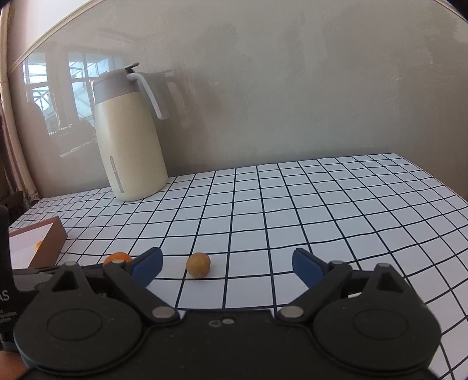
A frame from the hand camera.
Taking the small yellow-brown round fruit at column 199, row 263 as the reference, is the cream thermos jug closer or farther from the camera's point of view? farther
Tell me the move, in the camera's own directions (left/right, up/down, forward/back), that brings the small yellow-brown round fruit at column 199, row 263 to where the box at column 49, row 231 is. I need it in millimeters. 271 mm left, 10 mm up and 59 mm forward
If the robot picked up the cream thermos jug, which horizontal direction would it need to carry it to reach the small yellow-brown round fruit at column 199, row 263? right
